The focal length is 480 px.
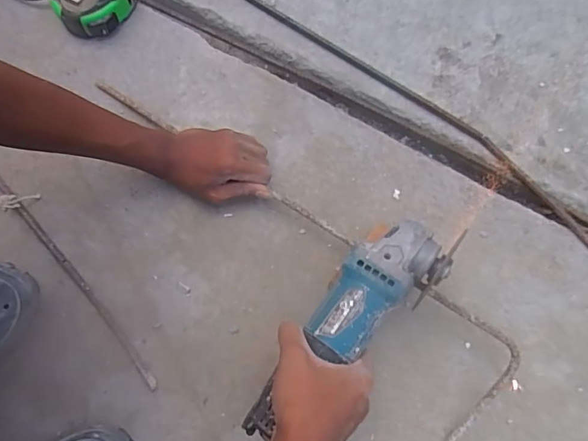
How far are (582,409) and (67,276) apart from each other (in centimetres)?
57.7

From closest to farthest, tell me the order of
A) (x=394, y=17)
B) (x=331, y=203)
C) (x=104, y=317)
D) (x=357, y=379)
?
(x=357, y=379) < (x=104, y=317) < (x=331, y=203) < (x=394, y=17)

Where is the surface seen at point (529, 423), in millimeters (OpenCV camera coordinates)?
(245, 212, 518)

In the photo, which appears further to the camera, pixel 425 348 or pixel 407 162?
pixel 407 162

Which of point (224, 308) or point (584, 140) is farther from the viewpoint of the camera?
point (584, 140)

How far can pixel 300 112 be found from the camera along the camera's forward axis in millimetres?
604

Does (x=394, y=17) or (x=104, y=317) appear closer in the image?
(x=104, y=317)

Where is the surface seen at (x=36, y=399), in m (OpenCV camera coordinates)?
(-0.269, 0.187, 0.481)

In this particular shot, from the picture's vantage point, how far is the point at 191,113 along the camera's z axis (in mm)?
594

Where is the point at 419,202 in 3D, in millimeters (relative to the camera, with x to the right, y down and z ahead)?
(151, -22, 587)

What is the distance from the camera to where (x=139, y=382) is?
500 mm

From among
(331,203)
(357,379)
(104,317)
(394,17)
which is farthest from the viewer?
(394,17)

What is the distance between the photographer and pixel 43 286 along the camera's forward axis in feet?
1.721

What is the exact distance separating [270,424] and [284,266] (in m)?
0.187

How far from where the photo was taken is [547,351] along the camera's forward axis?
54.3 cm

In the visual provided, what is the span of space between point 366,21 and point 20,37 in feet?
1.502

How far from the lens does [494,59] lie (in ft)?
2.083

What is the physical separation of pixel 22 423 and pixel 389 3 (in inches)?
26.16

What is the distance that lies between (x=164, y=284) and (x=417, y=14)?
479 millimetres

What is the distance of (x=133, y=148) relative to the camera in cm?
48.2

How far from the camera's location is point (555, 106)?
24.55 inches

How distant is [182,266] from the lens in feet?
1.780

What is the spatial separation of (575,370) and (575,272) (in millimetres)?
108
